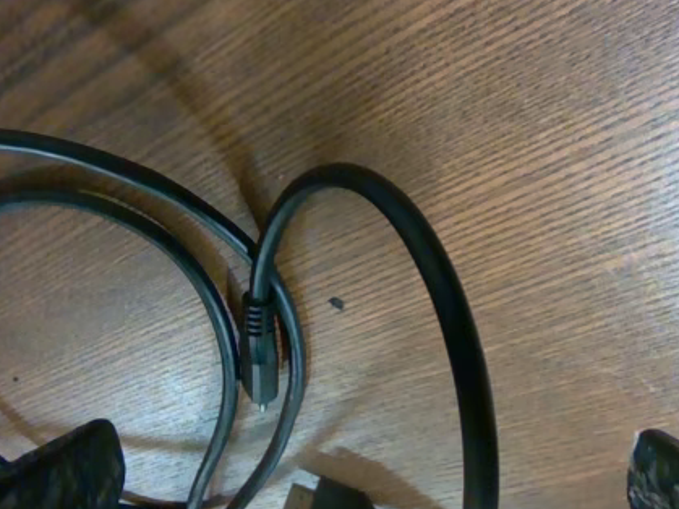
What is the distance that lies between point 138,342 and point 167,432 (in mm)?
44

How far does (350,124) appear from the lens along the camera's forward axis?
137 millimetres

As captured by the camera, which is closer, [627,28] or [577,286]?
[627,28]

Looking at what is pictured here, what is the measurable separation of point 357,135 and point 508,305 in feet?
0.213

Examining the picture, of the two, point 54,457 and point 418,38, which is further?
point 418,38

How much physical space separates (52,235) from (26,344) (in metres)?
0.055

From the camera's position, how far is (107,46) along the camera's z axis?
0.144 metres

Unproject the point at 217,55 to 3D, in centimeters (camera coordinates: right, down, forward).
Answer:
(-3.1, -5.1, 13.8)

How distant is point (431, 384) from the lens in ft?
0.558

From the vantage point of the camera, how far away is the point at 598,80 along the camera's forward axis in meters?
0.118

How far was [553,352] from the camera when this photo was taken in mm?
153

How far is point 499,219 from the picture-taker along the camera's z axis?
0.139 m

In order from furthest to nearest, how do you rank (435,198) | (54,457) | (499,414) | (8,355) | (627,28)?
1. (8,355)
2. (499,414)
3. (435,198)
4. (627,28)
5. (54,457)

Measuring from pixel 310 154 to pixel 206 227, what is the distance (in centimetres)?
4.0

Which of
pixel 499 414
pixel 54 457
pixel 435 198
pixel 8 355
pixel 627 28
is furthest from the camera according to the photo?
pixel 8 355

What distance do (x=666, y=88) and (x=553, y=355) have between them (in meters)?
0.080

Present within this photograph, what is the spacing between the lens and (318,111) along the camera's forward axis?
13.8 cm

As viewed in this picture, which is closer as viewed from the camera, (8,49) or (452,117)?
(452,117)

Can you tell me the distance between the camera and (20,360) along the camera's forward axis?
0.214 m

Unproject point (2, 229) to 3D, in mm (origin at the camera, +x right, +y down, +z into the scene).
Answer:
(-113, -8, 184)

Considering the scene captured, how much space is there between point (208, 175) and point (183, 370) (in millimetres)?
78

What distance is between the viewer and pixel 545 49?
0.118 meters

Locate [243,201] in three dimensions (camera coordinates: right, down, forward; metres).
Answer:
(-0.027, -0.015, 0.156)
